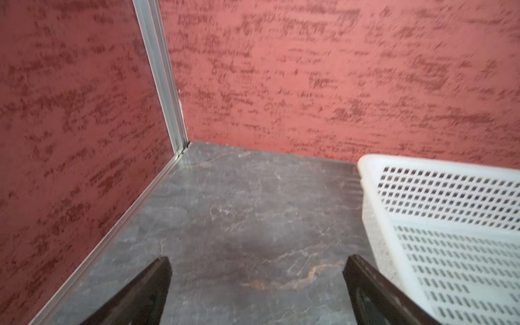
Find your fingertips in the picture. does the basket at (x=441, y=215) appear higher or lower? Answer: higher
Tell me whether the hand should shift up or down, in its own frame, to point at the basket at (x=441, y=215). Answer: down
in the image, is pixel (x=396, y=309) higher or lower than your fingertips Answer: lower
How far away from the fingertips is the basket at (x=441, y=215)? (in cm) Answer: 38.0 centimetres
